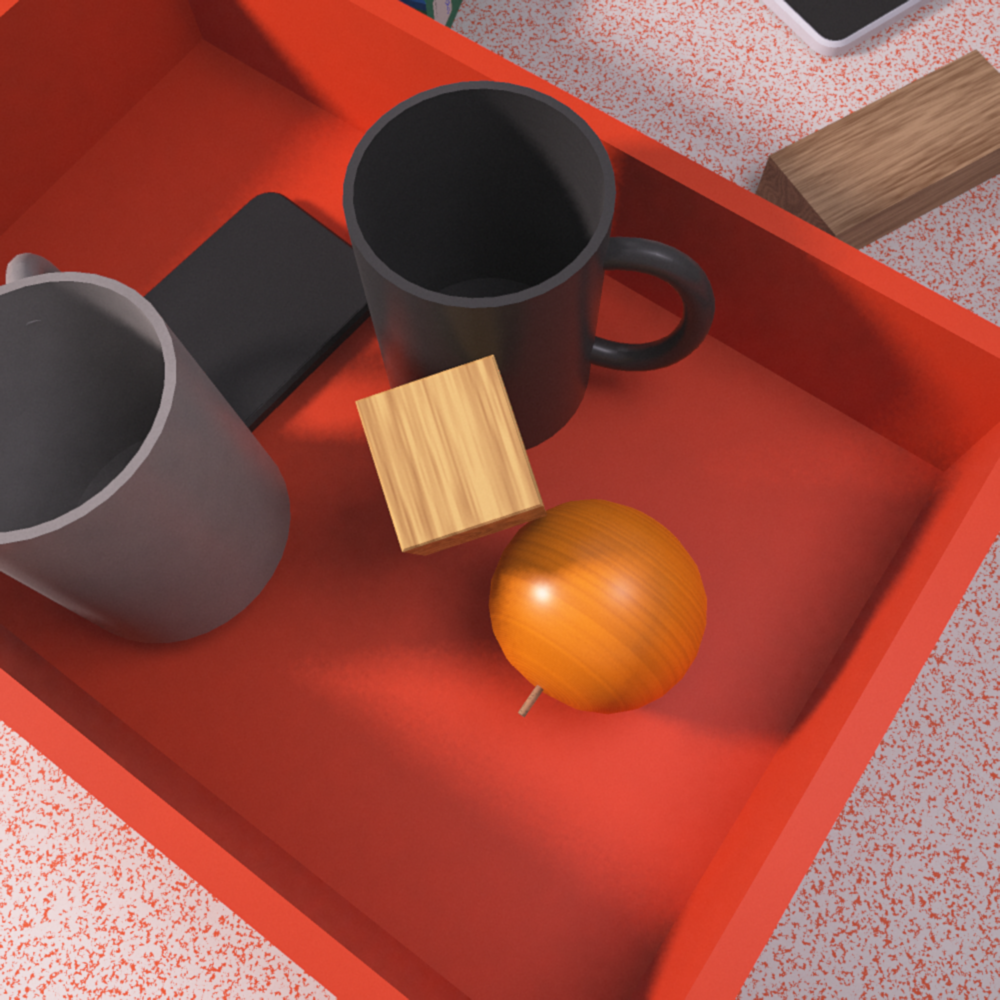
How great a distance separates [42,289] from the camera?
0.28m

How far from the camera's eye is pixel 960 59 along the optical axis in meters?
0.40

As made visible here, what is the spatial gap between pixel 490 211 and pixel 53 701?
21.2 cm

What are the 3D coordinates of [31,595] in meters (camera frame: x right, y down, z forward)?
(-0.166, 0.034, 0.349)

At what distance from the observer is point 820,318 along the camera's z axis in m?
0.33

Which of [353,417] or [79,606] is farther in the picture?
[353,417]

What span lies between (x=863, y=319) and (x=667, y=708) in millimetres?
143

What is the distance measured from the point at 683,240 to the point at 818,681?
6.24 inches

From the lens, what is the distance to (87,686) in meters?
0.34

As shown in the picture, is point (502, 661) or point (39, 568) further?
point (502, 661)

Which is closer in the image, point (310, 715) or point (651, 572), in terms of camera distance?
point (651, 572)

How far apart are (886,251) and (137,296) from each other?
11.34 inches

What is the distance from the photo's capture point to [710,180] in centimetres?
31.8

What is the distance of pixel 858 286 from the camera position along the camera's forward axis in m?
0.31

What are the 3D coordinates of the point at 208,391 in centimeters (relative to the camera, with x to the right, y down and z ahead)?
(-8.3, -3.1, 28.0)

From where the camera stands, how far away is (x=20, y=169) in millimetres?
391

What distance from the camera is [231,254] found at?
38.7 centimetres
